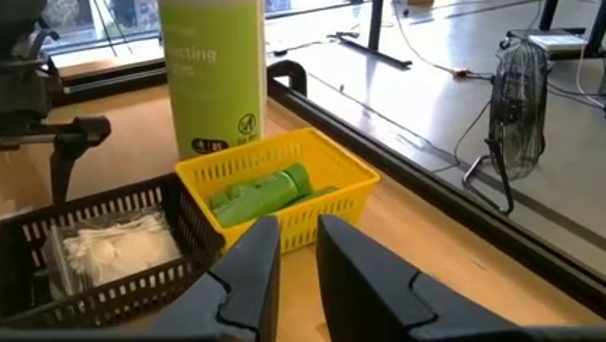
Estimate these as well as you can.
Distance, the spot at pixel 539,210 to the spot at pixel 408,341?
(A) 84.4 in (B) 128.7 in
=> (A)
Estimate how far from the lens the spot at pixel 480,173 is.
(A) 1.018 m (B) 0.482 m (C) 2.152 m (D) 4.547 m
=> (C)
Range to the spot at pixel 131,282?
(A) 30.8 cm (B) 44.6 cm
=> (A)
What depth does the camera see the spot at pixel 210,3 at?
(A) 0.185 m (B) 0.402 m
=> (B)
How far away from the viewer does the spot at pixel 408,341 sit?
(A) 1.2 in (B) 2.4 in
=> (B)
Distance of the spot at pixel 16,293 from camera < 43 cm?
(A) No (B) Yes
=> (B)
